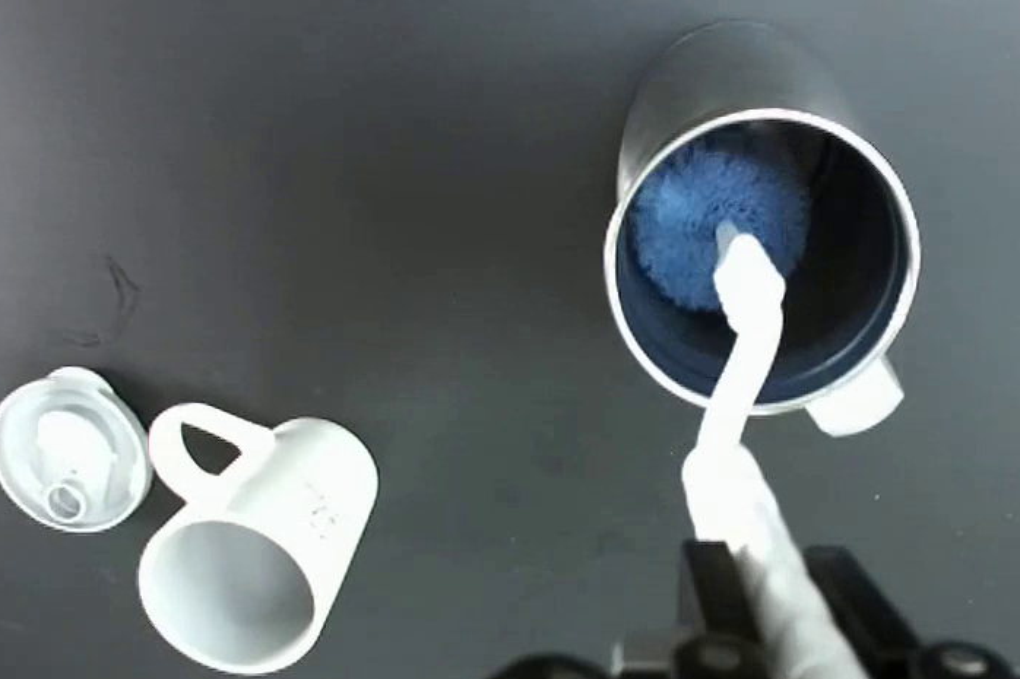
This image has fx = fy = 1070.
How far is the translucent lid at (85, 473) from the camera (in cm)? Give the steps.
Real size: about 8.7 cm
Edge pixels: (18, 389), (122, 519)
Size in the image = sqrt((122 - 18)^2 + (519 - 389)^2) = 166 px
Depth = focal length * real size / size in the image = 1070 * 8.7 / 166 = 56.1 cm
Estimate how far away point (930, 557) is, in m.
0.58
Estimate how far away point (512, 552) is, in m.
0.61
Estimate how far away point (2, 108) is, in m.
0.52
